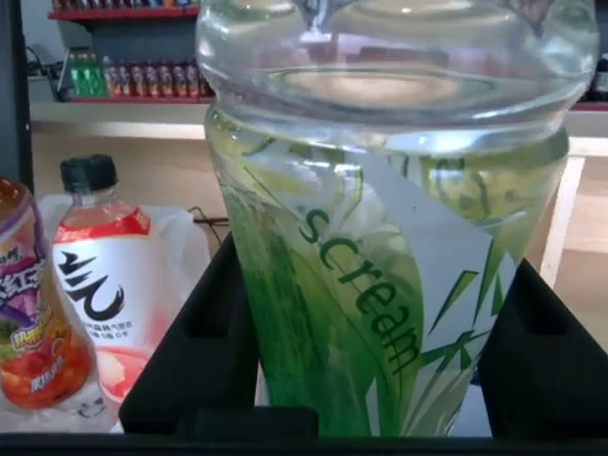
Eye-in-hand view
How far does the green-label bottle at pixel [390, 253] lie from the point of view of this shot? 2.7 inches
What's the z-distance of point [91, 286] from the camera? 10.2 inches
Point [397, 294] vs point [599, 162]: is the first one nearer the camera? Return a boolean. true
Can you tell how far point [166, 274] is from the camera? 11.8 inches
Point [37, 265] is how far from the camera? 12.7 inches
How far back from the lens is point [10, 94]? 16.8 inches
